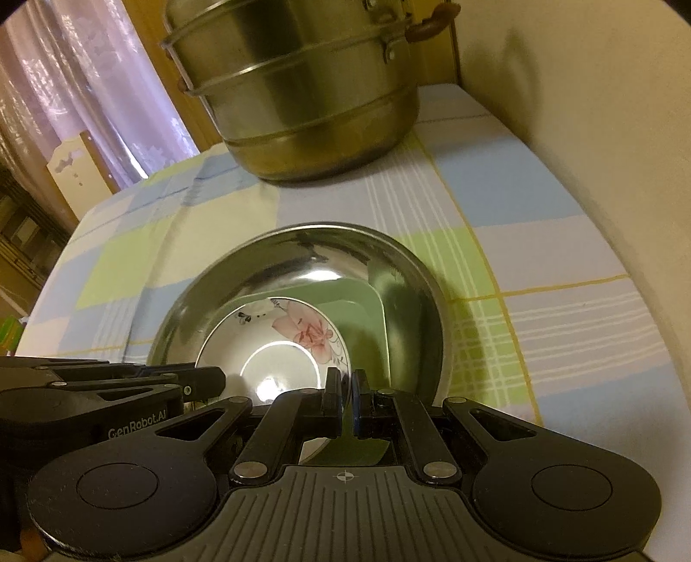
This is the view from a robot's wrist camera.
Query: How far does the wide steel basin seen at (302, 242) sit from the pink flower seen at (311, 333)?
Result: Roughly 9.0 centimeters.
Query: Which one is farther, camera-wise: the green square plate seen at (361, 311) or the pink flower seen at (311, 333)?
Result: The green square plate.
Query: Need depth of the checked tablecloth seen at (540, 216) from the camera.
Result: Roughly 23.7 centimeters.
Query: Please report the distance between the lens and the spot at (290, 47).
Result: Roughly 21.8 centimeters.
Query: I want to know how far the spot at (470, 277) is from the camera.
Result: Roughly 22.3 centimeters.
